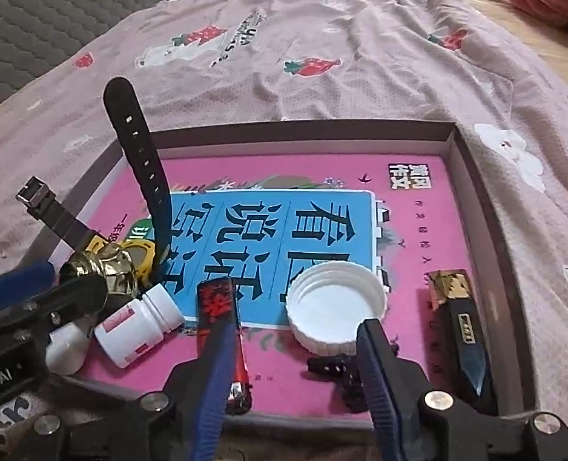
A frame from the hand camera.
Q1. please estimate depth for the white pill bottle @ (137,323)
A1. Around 17.7 cm.

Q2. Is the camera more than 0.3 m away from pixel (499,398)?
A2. No.

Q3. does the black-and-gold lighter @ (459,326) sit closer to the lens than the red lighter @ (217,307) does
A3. Yes.

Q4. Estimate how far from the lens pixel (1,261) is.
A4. Around 27.0 cm.

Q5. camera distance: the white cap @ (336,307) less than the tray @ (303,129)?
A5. Yes.

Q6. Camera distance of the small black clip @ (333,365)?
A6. Around 16.1 cm.

